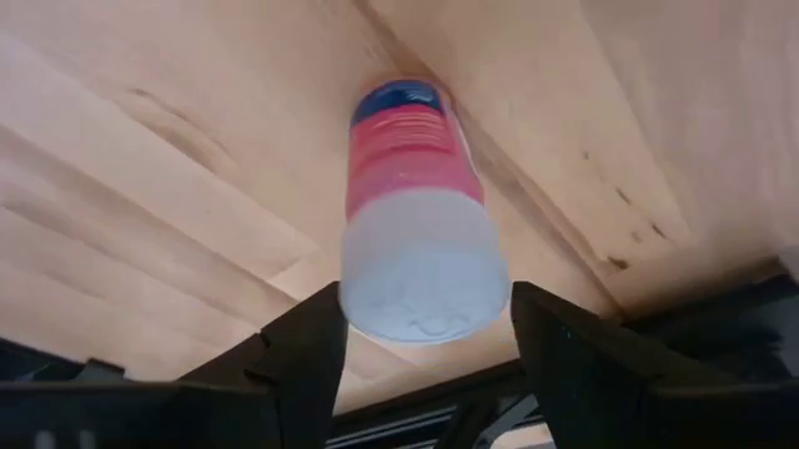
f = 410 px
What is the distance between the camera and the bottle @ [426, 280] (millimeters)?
85mm.
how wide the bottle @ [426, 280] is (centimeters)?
3.5cm.
